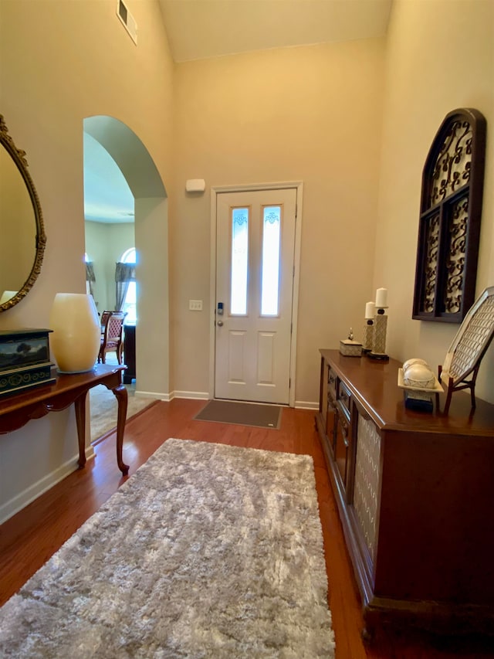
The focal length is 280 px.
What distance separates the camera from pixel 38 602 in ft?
3.31

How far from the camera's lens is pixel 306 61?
9.11 ft

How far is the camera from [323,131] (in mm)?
2797

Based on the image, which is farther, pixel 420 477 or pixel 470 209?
pixel 470 209

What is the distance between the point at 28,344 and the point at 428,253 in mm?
2213

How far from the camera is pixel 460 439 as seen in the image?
0.85 metres

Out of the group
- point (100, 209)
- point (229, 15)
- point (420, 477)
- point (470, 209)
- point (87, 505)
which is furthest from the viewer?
point (100, 209)

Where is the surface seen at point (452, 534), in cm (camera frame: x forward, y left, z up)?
(89, -65, -65)

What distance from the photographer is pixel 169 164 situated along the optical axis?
3.03 metres

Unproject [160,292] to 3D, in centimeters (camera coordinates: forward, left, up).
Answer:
(312, 96, 41)

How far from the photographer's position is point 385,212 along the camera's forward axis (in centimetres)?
254

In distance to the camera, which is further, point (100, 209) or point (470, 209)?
point (100, 209)

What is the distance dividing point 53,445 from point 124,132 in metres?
2.45

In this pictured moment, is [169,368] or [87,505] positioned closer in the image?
[87,505]

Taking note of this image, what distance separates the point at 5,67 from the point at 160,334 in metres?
2.25

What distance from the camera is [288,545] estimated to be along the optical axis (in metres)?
1.28

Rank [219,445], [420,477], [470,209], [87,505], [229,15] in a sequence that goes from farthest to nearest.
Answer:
1. [229,15]
2. [219,445]
3. [87,505]
4. [470,209]
5. [420,477]

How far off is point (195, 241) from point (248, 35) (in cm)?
205

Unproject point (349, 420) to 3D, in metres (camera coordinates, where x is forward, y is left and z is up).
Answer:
(1.39, -0.51, -0.45)

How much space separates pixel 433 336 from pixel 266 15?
132 inches

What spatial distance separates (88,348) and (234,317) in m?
1.71

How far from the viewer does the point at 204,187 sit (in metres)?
3.04

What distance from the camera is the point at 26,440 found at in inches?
60.9
